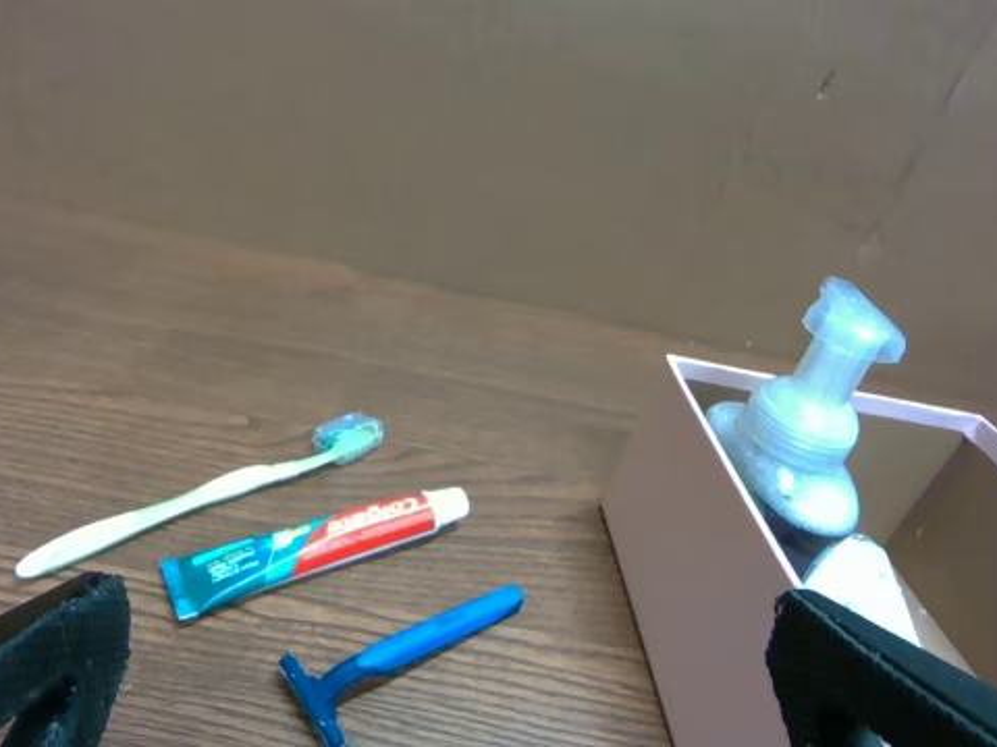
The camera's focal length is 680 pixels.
Q1. Along the approach vector, what's the offset from the TCP to the blue handle in inches?
A1. approx. 5.8 in

Q2. For a straight-on approach to the blue handle, what lateral and vertical repositioning does the gripper need first in inches?
A2. right: 0.5 in, down: 5.9 in

Q3. Please estimate the fingertips' distance from the bottle at <788, 434>. In inches, please.
A3. approx. 8.6 in

